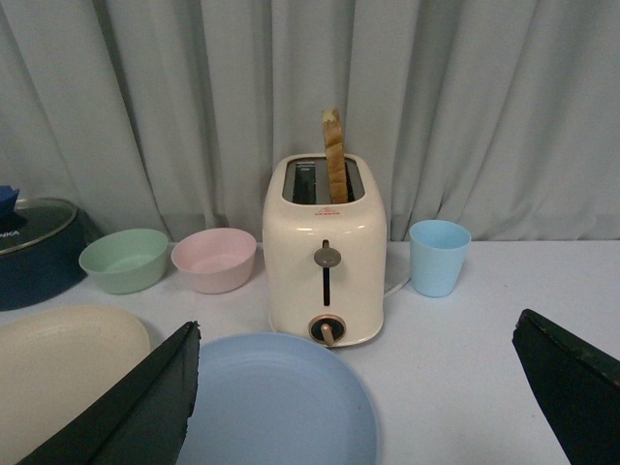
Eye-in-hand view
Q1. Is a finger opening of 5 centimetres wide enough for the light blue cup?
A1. no

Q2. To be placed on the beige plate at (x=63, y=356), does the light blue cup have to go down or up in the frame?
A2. down

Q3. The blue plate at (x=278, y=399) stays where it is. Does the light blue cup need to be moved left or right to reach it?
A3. left

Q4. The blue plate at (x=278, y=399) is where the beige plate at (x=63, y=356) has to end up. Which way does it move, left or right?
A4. right

